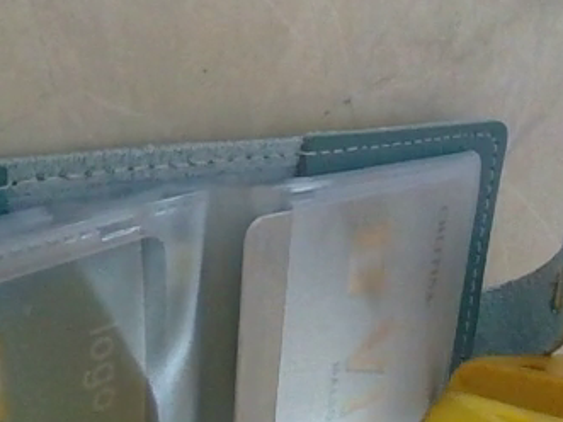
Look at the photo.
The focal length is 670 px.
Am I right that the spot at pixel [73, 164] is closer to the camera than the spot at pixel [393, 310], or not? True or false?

true

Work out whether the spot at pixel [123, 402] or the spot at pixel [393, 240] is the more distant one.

the spot at pixel [393, 240]

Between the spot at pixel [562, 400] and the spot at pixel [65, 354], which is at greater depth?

the spot at pixel [562, 400]

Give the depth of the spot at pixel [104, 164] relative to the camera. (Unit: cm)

7.9 cm

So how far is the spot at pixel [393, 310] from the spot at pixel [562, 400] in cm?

3.8 cm

